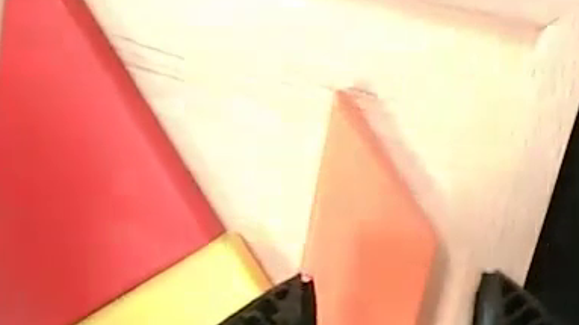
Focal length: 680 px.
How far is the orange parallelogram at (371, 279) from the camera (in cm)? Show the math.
Actual span: about 2.6 cm
Edge pixels: (306, 267), (426, 290)
Span in the image = sqrt((426 - 306)^2 + (290 - 267)^2) = 122 px
Distance = focal length * actual span / span in the image = 680 * 2.6 / 122 = 14.5 cm
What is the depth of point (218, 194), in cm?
14.6
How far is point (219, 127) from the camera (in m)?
0.143
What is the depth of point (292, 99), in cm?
14.1
